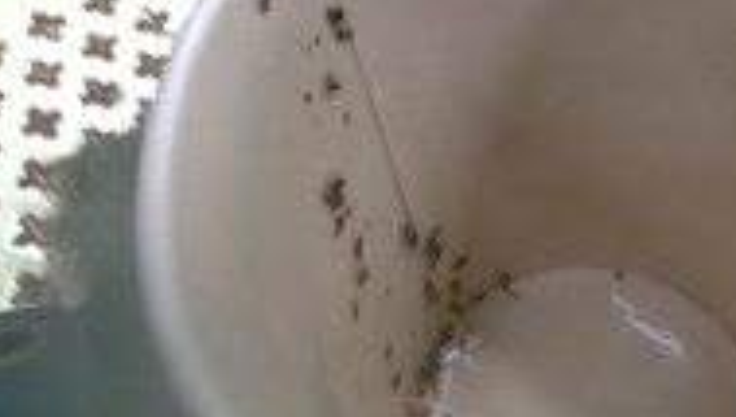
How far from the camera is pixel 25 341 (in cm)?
7.3

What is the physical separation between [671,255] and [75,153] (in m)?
0.119

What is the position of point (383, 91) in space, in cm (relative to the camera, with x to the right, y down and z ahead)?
(0.2, -1.6, 11.3)

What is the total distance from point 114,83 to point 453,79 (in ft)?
0.299

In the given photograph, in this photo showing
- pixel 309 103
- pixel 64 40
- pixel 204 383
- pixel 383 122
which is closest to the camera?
pixel 204 383

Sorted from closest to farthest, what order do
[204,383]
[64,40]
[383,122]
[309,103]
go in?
[204,383] < [309,103] < [383,122] < [64,40]

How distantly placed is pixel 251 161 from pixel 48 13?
11.9 cm

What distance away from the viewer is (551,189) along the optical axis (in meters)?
0.155

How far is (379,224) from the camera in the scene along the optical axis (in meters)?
0.130

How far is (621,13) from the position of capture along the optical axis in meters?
0.113

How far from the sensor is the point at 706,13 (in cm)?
10.5

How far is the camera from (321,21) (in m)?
0.094

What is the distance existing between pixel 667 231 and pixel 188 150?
0.105 metres

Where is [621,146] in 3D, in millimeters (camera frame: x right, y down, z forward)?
(44, -11, 141)

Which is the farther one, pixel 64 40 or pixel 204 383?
pixel 64 40

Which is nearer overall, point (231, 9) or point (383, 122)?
point (231, 9)

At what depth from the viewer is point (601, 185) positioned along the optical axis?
0.152 meters

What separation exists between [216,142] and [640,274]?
0.107 m

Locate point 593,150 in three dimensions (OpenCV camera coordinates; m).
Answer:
(0.040, -0.010, 0.144)

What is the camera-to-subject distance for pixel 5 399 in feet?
0.218

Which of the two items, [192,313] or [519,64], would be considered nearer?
[192,313]

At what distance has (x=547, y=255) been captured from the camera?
6.54 inches

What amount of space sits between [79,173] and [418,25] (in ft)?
0.313
